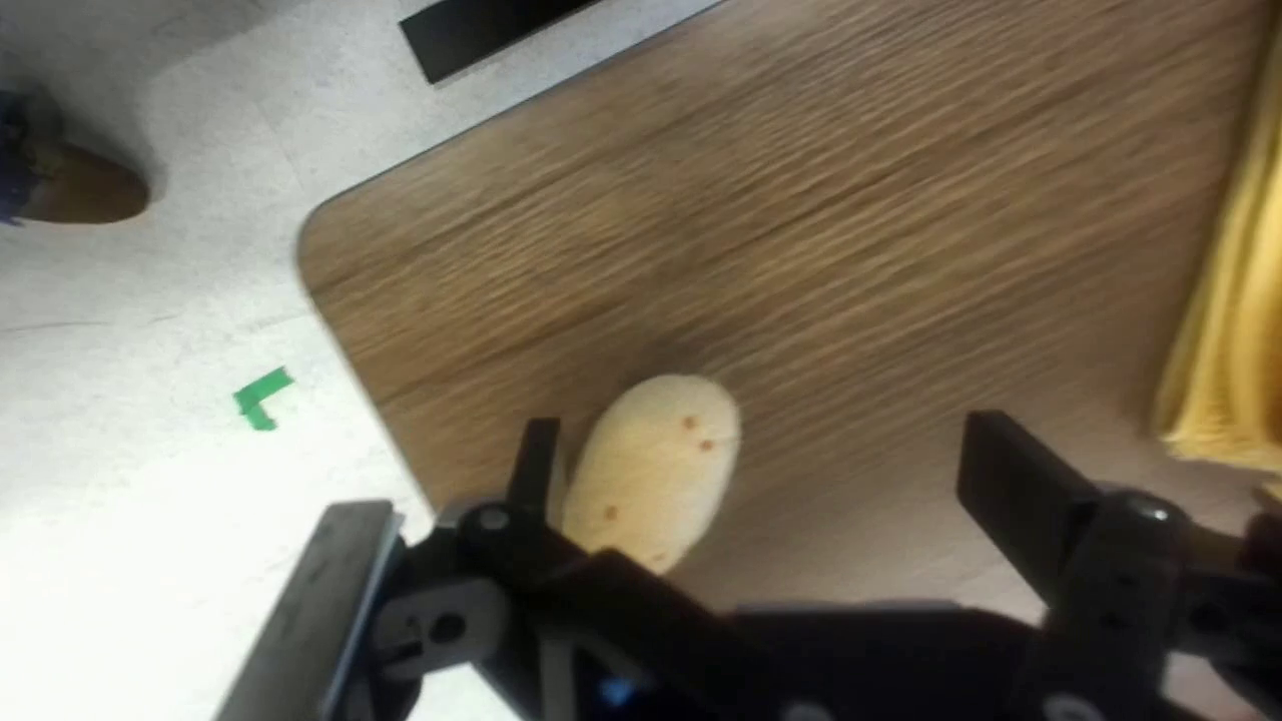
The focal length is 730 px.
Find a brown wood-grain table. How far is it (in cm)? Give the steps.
Position in the image: (800, 220)
Edges: (314, 309), (1183, 309)
Apparent size = 1183 − 314 = 869 px
Real size ≈ 25.4 cm
Distance = focal length × real size ÷ apparent size = 730 × 25.4 ÷ 869 = 21.3 cm
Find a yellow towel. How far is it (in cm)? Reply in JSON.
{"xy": [1226, 350], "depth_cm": 21.3}
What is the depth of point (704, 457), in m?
0.204
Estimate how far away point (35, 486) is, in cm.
88.6
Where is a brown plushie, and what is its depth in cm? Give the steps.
Position in the image: (656, 462)
Edges: (586, 440), (724, 494)
Apparent size = √((724 − 586)² + (494 − 440)²) = 148 px
Real size ≈ 4.3 cm
Distance = focal length × real size ÷ apparent size = 730 × 4.3 ÷ 148 = 21.2 cm
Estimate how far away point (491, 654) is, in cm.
10.3
